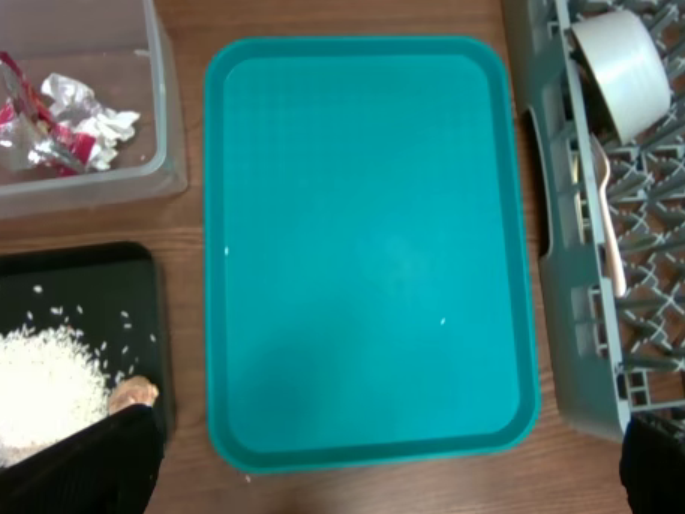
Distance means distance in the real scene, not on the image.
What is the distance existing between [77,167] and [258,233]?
16.6cm

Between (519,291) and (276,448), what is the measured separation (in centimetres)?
27.0

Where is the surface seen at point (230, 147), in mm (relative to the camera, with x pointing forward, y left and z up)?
(493, 109, 108)

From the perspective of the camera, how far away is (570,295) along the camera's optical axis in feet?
1.373

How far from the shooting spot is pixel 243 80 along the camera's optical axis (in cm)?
50.3

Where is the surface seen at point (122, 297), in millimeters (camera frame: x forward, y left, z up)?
(469, 201, -37)

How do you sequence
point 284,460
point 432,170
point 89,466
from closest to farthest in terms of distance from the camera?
1. point 89,466
2. point 284,460
3. point 432,170

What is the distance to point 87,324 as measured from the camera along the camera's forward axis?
46.6cm

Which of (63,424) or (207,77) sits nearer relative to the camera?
(63,424)

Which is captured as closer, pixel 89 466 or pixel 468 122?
pixel 89 466

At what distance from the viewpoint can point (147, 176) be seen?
0.402 meters

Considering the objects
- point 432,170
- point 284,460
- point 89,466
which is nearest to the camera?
point 89,466

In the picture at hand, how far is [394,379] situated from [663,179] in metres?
0.348

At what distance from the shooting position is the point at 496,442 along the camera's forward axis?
0.437 meters

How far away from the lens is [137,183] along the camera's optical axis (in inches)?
16.49

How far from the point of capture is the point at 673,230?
1.540 feet

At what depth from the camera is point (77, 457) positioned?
0.075 metres

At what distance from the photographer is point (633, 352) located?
0.445m

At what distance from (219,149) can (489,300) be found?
0.302 meters

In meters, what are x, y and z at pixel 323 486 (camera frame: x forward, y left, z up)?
(0.445, 0.017, -0.209)

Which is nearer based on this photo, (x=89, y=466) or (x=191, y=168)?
(x=89, y=466)

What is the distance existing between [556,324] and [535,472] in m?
0.142

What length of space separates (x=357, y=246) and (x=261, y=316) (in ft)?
0.368
